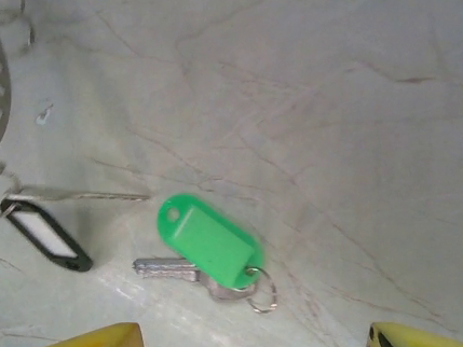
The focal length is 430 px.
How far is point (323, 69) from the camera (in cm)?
16.1
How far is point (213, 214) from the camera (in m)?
0.168
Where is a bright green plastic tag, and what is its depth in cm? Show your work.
Pixel: (191, 227)
Edge pixels: (161, 207), (258, 275)
Size in pixels = √((258 − 161)² + (275 − 207)²) = 118 px
Real size ≈ 4.9 cm
Depth = focal length × real size ÷ size in pixels = 430 × 4.9 ÷ 118 = 17.9 cm
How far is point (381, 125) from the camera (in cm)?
15.4
